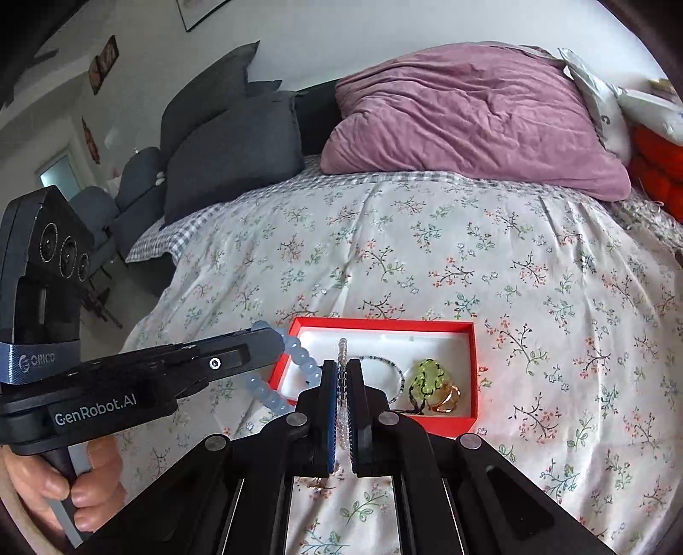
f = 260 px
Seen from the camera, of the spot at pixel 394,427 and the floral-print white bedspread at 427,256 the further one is the floral-print white bedspread at 427,256.
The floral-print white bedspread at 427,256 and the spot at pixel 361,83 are six hundred forty-one millimetres apart.
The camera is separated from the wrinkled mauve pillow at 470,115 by four hundred thirty millimetres.
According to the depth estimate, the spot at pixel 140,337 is four hundred thirty-five millimetres from the camera.
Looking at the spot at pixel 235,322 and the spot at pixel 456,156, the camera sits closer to the spot at pixel 235,322.
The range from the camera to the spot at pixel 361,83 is five hundred eighty-seven millimetres.
